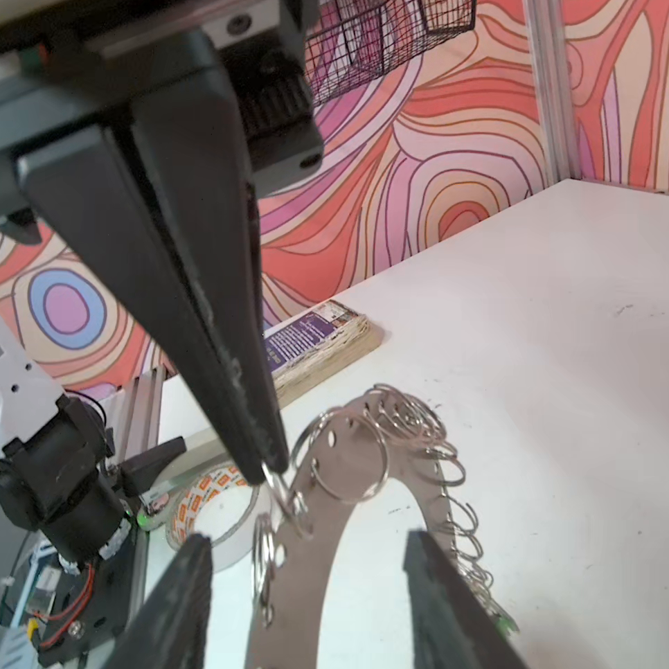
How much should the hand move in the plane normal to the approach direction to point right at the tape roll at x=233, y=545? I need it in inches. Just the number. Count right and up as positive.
[-2.4, -10.2]
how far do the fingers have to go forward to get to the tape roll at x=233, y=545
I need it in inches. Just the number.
7.7
